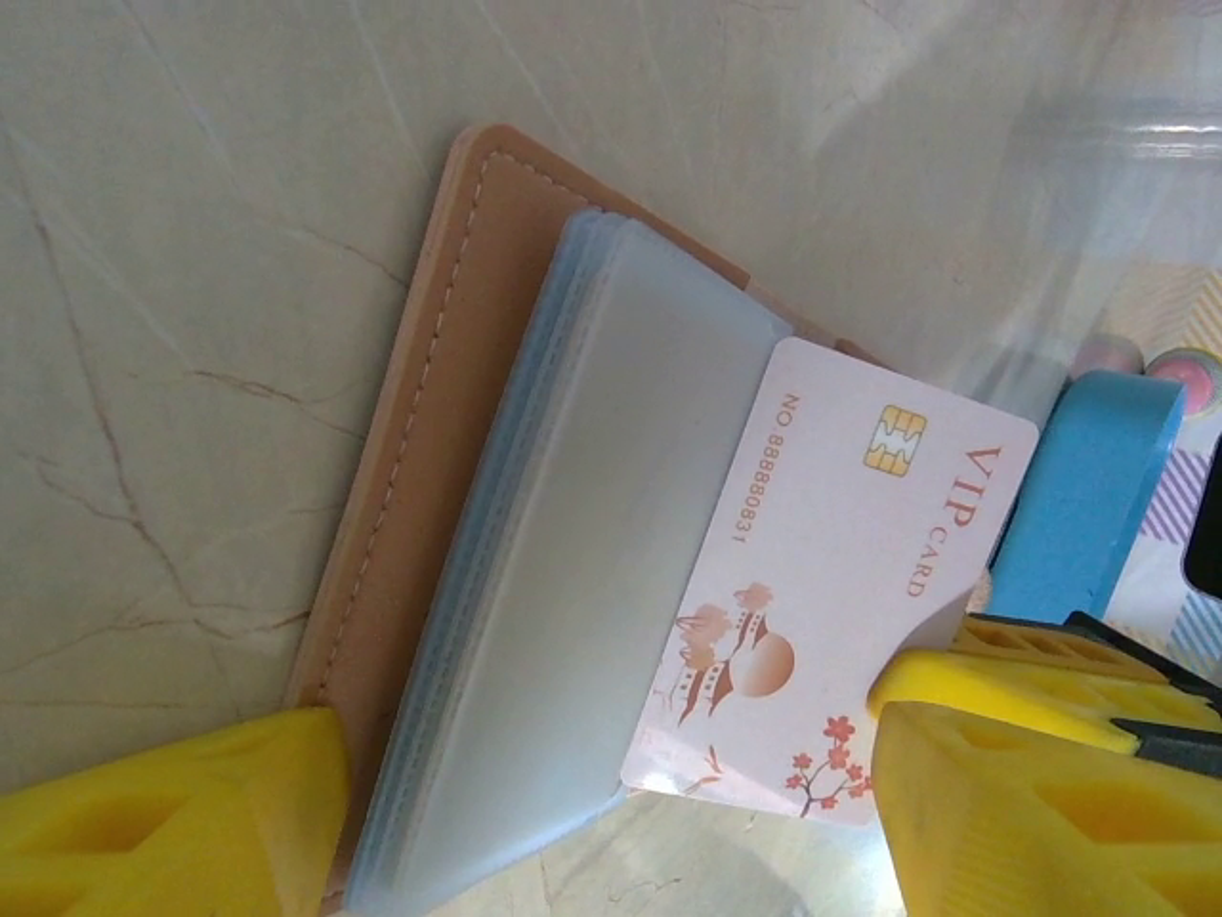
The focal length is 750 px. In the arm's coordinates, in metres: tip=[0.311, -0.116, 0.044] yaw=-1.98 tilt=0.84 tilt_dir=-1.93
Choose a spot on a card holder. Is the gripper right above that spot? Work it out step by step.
Card holder: at (411, 518)
Going straight down, the gripper lands at: (524, 691)
Gap right in the image ≈ -0.008 m
Gap up in the image ≈ 0.026 m
Image right, in the arm's axes = (cos(yaw), sin(yaw)) = (cos(-1.98), sin(-1.98)) = (-0.398, -0.917)
Image up, in the arm's axes = (-sin(yaw), cos(yaw)) = (0.917, -0.398)
Move = gap right × image right + gap up × image up = -0.008 × (-0.398, -0.917) + 0.026 × (0.917, -0.398) = (0.027, -0.003) m
Goal = tip + move = (0.311, -0.116) + (0.027, -0.003) = (0.338, -0.119) m
Length of the move = √(0.027² + (-0.003)²) = 0.027 m
Lined up (within 0.02 m)? 0.027 ≥ 0.02, so no
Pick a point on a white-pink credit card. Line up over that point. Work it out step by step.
White-pink credit card: at (841, 575)
Going straight down, the gripper lands at: (524, 691)
Gap right in the image ≈ 0.062 m
Gap up in the image ≈ -0.004 m
Image right, in the arm's axes = (cos(yaw), sin(yaw)) = (cos(-1.98), sin(-1.98)) = (-0.398, -0.917)
Image up, in the arm's axes = (-sin(yaw), cos(yaw)) = (0.917, -0.398)
Move = gap right × image right + gap up × image up = 0.062 × (-0.398, -0.917) + (-0.004) × (0.917, -0.398) = (-0.028, -0.055) m
Goal = tip + move = (0.311, -0.116) + (-0.028, -0.055) = (0.283, -0.171) m
Length of the move = √((-0.028)² + (-0.055)²) = 0.062 m
Already lined up (within 0.02 m)? 0.062 ≥ 0.02, so no
